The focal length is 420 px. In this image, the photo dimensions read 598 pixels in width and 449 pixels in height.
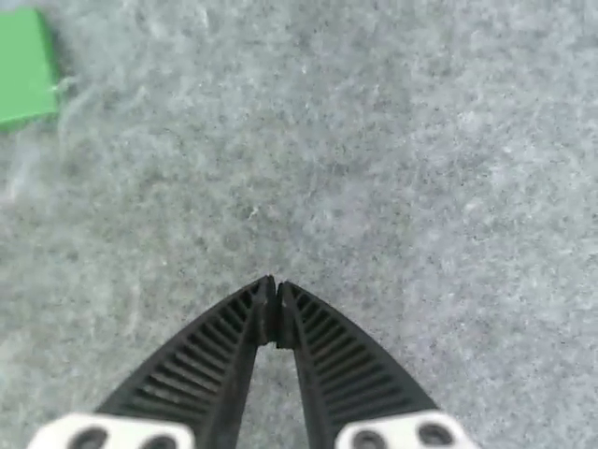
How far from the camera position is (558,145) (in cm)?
16.0

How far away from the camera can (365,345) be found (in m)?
0.098

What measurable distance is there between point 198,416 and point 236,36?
0.409 feet

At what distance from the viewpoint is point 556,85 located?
16.2cm

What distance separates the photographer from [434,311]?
0.149 metres

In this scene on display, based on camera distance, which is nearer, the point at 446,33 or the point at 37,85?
the point at 37,85

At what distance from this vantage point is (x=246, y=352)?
0.336 feet

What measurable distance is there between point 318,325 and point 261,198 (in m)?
0.053

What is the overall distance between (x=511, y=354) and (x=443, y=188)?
6.4 centimetres

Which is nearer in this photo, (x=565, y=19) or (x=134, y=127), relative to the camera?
(x=134, y=127)

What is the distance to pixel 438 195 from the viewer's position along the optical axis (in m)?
0.153

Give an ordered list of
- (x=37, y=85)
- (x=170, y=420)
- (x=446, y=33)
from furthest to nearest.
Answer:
1. (x=446, y=33)
2. (x=37, y=85)
3. (x=170, y=420)

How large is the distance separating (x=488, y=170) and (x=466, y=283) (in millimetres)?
42

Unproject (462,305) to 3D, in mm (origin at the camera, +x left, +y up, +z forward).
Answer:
(-55, -29, 150)

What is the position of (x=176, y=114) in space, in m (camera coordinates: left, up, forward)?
(0.045, 0.038, 0.144)

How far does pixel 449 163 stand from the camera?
0.507 ft

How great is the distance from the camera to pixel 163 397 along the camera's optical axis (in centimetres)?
8.2
